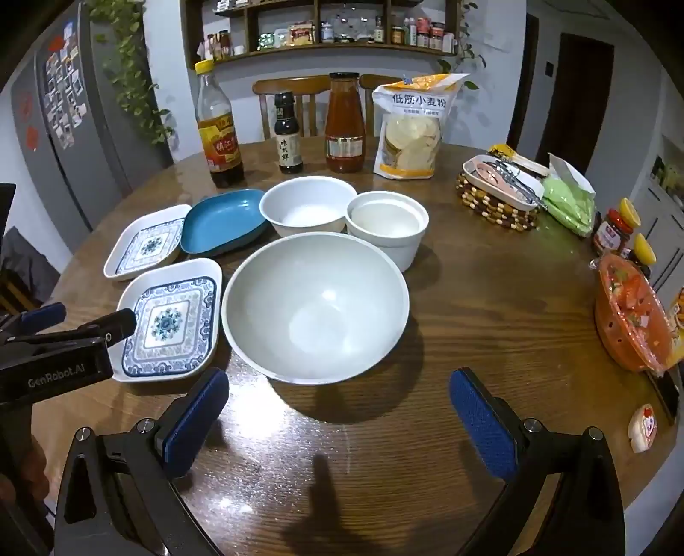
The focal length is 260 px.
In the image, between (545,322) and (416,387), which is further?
(545,322)

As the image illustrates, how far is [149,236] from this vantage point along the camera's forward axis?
1.139 ft

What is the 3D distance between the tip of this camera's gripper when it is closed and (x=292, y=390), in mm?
97

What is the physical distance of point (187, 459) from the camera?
64 mm

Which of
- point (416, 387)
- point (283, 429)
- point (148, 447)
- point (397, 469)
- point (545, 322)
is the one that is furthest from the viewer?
point (545, 322)

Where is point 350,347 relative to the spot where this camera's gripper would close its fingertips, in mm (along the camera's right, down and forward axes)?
(8, 10, 91)

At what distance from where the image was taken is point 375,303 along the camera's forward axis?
8.82 inches

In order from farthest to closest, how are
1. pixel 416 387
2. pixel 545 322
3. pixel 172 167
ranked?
pixel 172 167 → pixel 545 322 → pixel 416 387

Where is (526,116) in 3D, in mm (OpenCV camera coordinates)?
(2262, -2133, 2046)

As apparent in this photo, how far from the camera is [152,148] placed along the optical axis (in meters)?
1.001

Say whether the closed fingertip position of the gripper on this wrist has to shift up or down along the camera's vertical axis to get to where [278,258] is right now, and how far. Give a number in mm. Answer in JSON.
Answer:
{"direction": "up", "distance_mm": 68}

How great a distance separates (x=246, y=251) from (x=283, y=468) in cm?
24.9

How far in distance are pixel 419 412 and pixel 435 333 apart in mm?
79

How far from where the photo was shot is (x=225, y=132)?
35.2 centimetres

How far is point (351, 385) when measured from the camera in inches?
8.21

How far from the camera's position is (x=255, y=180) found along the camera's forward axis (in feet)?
1.447

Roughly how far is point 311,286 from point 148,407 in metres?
0.205

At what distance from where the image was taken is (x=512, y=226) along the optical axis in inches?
13.51

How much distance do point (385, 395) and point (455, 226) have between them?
26.3 centimetres

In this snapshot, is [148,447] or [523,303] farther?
[523,303]

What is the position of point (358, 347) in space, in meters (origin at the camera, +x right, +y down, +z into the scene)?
(0.016, 0.046, 0.217)

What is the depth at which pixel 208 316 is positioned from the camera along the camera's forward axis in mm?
249

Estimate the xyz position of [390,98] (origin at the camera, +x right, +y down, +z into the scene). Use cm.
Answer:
(8.0, -31.0, 33.3)

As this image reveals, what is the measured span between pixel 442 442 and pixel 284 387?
5.42 inches

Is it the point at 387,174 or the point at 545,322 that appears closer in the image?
the point at 545,322

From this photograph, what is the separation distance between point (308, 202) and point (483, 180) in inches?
10.95

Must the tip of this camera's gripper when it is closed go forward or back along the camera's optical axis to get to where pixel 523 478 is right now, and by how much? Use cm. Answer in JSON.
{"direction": "back", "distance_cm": 8.4}
